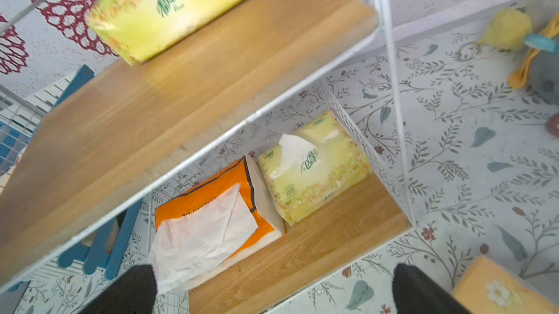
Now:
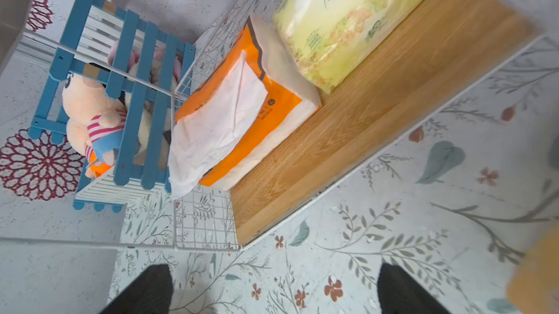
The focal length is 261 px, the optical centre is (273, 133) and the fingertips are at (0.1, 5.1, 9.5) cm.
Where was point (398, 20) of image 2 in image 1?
[341, 192]
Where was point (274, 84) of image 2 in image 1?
[260, 218]
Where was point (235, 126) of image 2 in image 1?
[224, 243]
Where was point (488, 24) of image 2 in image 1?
[388, 213]
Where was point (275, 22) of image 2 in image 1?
[261, 164]
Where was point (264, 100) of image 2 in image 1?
[254, 230]
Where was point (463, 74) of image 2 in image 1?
[375, 239]
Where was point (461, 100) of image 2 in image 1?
[373, 255]
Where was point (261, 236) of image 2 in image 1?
out of view
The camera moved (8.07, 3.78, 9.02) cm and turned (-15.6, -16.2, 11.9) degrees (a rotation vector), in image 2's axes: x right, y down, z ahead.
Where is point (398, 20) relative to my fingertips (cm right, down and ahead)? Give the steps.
Match in image 1: (341, 192)
Lens distortion: small, but non-square pixels can throw off triangulation
Depth by eye: about 20.8 cm
Right of the camera: about 10.0 cm
Down from the camera: about -8.4 cm
Offset = (right, down, depth) - fingertips = (10.0, -8.4, 20.8) - (0.1, 5.1, 9.5) = (9.9, -13.5, 11.3) cm
Would closing now pinch that exact spot? no
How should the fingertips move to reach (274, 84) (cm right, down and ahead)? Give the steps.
Match in image 1: (260, 218)
Lens distortion: small
Corrected for the turn = (260, 218) rotated by (15.6, 16.2, -11.9) degrees = (344, 139)
Parallax in x = 344 - 274 = 70 px
Pixels from centre = 344 - 273 = 71 px
Depth = (focal length * move right - pixels from centre * move ahead) / parallax = (261 * 8.07 - 71 * 9.02) / 70 = (2106.27 - 640.42) / 70 = 1465.85 / 70 = 20.9 cm
Right of the camera: about 0.1 cm
Down from the camera: about -3.7 cm
Offset = (right, down, depth) - fingertips = (0.1, -3.7, 20.9) - (0.1, 5.1, 9.5) = (0.0, -8.8, 11.4) cm
Would closing now pinch that exact spot? no
